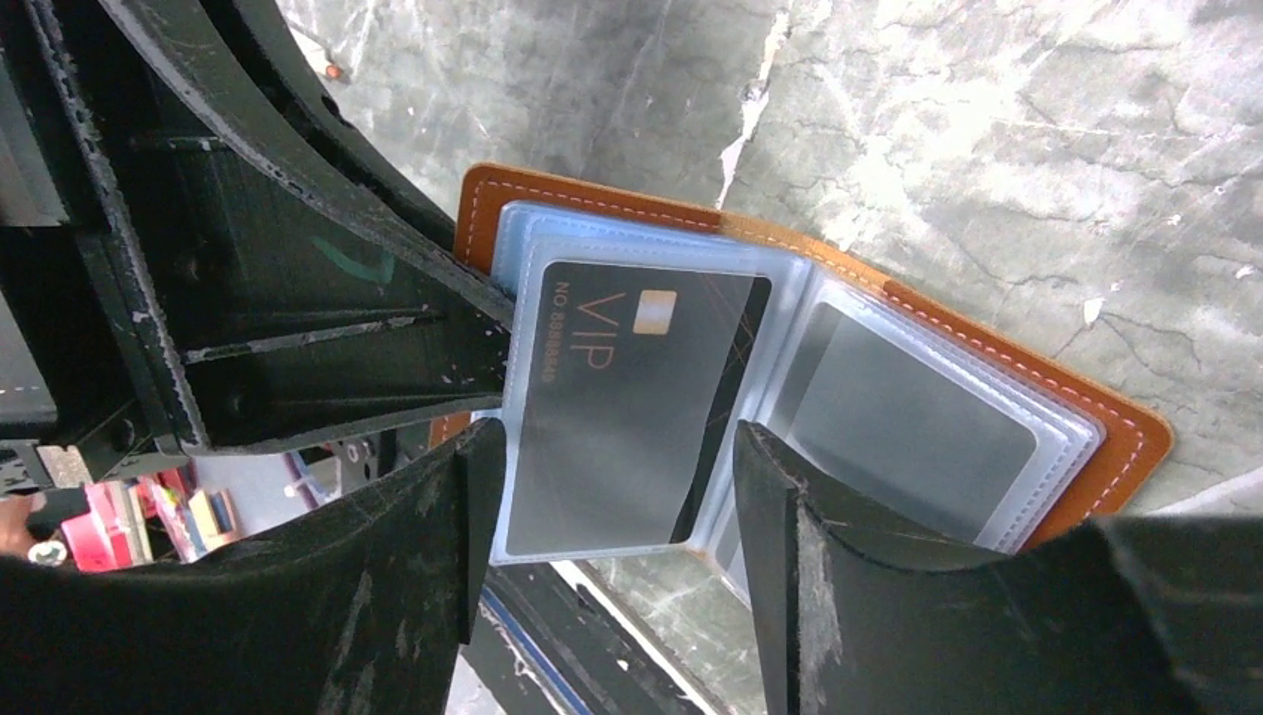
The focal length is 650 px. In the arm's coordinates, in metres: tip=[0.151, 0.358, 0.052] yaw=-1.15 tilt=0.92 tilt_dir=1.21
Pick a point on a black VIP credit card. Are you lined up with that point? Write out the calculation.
Black VIP credit card: at (647, 331)
Where the gripper would land if lowered straight down: (650, 422)
Offset right in the picture ≈ 0.003 m
Offset up in the picture ≈ 0.024 m
Picture right, in the arm's axes = (cos(yaw), sin(yaw)) = (cos(-1.15), sin(-1.15)) = (0.408, -0.913)
Picture up, in the arm's axes = (-sin(yaw), cos(yaw)) = (0.913, 0.408)
Move = offset right * picture right + offset up * picture up = 0.003 * (0.408, -0.913) + 0.024 * (0.913, 0.408) = (0.023, 0.007) m
Target = tip + move = (0.151, 0.358) + (0.023, 0.007) = (0.174, 0.365) m
Distance to move = sqrt(0.023^2 + 0.007^2) = 0.024 m
Lined up (within 0.02 m)? 0.024 >= 0.02, so no
